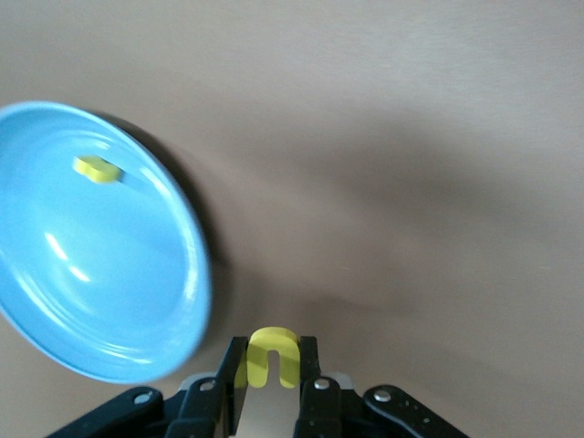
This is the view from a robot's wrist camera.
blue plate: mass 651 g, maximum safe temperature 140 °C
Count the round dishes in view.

one

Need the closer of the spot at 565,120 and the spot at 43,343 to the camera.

The spot at 565,120.

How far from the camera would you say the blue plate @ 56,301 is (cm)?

28.0 centimetres.

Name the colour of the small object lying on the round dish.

yellow

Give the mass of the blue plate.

651 g

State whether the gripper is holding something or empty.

holding something

